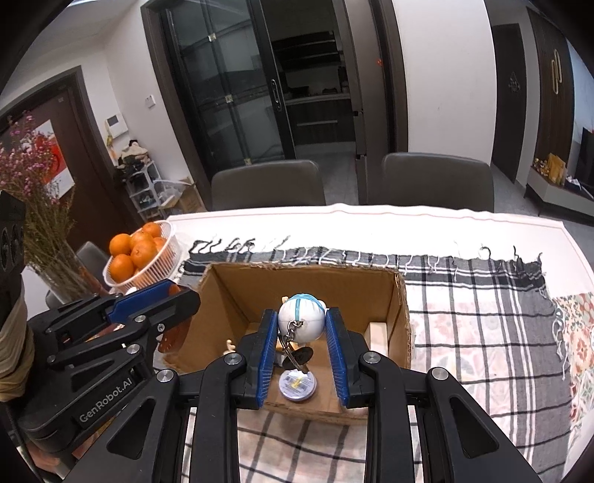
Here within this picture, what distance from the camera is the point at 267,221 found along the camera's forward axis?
1.987ft

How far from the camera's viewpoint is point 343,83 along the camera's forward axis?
8.528 feet

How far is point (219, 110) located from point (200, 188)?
0.669 metres

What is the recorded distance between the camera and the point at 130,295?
124 millimetres

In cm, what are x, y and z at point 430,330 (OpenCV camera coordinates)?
(20.5, 11.8, 30.6)

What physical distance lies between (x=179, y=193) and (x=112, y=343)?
178.2 cm

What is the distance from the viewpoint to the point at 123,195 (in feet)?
4.759

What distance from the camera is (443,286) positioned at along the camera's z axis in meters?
0.356

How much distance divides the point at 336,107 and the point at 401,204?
2.829 meters

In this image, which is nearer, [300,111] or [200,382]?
[200,382]

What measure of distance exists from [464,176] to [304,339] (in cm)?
66.4

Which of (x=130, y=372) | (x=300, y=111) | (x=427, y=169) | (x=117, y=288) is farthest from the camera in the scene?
(x=300, y=111)

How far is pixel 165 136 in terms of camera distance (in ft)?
4.496

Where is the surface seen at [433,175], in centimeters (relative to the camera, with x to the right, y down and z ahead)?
(37.1, -22.4, 53.2)

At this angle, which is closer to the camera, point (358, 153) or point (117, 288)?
point (117, 288)

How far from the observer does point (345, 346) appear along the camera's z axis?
87 millimetres

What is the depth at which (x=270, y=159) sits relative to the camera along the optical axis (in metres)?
1.523

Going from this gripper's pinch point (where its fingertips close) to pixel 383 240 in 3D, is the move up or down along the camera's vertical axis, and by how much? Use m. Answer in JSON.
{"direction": "up", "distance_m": 0.071}

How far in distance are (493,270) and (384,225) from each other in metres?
0.276

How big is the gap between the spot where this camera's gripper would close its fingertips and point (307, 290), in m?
0.148

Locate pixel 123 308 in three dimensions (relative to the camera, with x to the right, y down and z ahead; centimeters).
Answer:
(-11.8, 3.5, 11.6)

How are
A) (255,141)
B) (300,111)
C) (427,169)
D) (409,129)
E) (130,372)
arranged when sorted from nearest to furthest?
(130,372) → (427,169) → (409,129) → (255,141) → (300,111)

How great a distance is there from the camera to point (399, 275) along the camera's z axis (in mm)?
217

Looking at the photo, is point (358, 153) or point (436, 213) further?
point (358, 153)

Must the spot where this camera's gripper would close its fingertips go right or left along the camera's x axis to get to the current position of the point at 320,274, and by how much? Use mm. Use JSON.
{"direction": "right", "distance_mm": 21}

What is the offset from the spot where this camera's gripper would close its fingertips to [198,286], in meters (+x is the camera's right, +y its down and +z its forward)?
(-0.126, 0.001, 0.130)

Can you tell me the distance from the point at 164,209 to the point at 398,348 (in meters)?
1.847
